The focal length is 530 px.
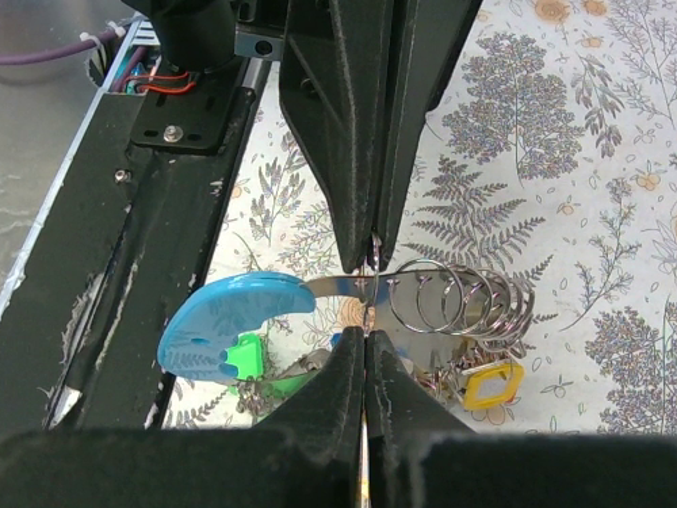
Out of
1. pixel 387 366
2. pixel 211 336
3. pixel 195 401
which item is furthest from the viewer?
pixel 195 401

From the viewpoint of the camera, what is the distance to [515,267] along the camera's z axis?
1.141 feet

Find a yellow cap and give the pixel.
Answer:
(492, 382)

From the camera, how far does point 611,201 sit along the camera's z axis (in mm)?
366

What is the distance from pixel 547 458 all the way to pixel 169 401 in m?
0.322

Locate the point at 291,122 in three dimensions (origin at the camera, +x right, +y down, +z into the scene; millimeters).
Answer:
(-16, -44, 184)

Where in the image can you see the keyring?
(375, 283)

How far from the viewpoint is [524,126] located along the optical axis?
15.87 inches

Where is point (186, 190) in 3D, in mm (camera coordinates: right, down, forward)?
(-111, -46, 396)

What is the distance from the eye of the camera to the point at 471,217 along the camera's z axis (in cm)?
36.8

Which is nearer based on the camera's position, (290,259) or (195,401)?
(195,401)

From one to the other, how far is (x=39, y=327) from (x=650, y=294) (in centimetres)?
39.6

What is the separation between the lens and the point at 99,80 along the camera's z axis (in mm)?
457

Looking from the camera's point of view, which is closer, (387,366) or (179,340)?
(387,366)

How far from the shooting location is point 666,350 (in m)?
0.313

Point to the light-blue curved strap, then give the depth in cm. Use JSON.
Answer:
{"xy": [222, 327], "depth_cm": 18.1}

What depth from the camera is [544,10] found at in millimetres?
464

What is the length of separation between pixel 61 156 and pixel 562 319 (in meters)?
0.383

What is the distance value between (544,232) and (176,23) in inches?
11.91

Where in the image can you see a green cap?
(249, 354)

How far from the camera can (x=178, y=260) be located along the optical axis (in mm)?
369
